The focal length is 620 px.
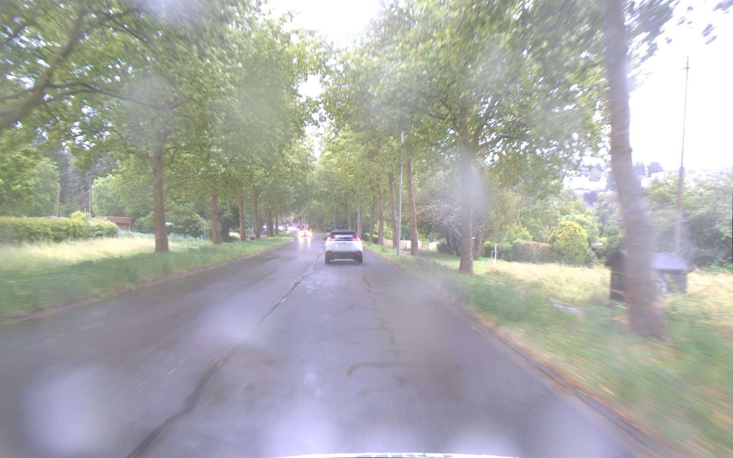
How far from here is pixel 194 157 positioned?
3883cm

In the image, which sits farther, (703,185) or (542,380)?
(703,185)

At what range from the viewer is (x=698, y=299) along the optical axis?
2093 centimetres

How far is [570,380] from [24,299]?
355 inches

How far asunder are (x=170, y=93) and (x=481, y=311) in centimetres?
1434

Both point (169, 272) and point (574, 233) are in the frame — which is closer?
point (169, 272)

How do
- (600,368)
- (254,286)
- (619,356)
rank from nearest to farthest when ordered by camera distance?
(600,368)
(619,356)
(254,286)

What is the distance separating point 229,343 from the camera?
8410 millimetres

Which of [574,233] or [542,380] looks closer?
[542,380]

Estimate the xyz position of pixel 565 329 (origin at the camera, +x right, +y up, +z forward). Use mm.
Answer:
(2979, -1527, 9494)

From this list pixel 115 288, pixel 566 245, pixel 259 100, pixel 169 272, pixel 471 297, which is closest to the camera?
pixel 471 297

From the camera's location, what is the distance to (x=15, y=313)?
1013cm

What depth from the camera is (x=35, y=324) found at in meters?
10.6

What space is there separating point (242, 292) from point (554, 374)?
1020 centimetres

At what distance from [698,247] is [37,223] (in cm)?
5250

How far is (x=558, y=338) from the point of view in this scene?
860 cm

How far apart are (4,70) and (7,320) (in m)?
8.61

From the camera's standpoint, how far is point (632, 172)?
31.2 feet

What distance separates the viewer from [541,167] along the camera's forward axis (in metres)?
22.3

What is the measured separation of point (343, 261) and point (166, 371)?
2146 centimetres

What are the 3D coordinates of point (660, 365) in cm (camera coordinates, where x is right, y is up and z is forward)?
(321, -149, 687)

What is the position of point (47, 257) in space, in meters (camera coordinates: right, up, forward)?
(-19.30, -1.83, 36.64)

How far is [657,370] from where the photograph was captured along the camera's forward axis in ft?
21.0
